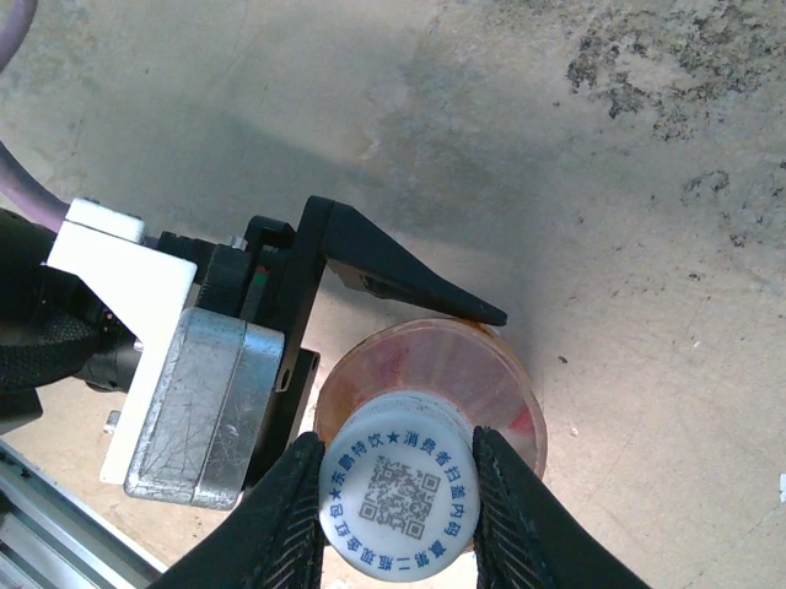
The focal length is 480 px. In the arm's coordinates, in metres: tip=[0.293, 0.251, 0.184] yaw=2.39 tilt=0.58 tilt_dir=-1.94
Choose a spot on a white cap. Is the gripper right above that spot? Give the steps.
White cap: at (396, 493)
Spot straight below the gripper: (400, 455)
Error right in the image: about 0.003 m
Error up in the image: about -0.003 m
Image right, in the arm's axes = (cos(yaw), sin(yaw)) = (cos(2.39), sin(2.39)) = (-0.731, 0.683)
Image up, in the arm's axes = (-sin(yaw), cos(yaw)) = (-0.683, -0.731)
Move = error right * image right + error up * image up = 0.003 * (-0.731, 0.683) + (-0.003) * (-0.683, -0.731) = (0.000, 0.004) m
Goal = tip + move = (0.293, 0.251) + (0.000, 0.004) = (0.293, 0.255) m
Distance to move = sqrt(0.000^2 + 0.004^2) = 0.004 m
Lined up (within 0.02 m)? 0.004 < 0.02, so yes
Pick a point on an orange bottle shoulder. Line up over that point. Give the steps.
Orange bottle shoulder: at (448, 368)
Spot straight below the gripper: (400, 455)
Error right in the image: about 0.003 m
Error up in the image: about 0.012 m
Image right, in the arm's axes = (cos(yaw), sin(yaw)) = (cos(2.39), sin(2.39)) = (-0.731, 0.683)
Image up, in the arm's axes = (-sin(yaw), cos(yaw)) = (-0.683, -0.731)
Move = error right * image right + error up * image up = 0.003 * (-0.731, 0.683) + 0.012 * (-0.683, -0.731) = (-0.010, -0.007) m
Goal = tip + move = (0.293, 0.251) + (-0.010, -0.007) = (0.283, 0.244) m
Distance to move = sqrt((-0.010)^2 + (-0.007)^2) = 0.012 m
Lined up before moving (within 0.02 m)? 0.012 < 0.02, so yes
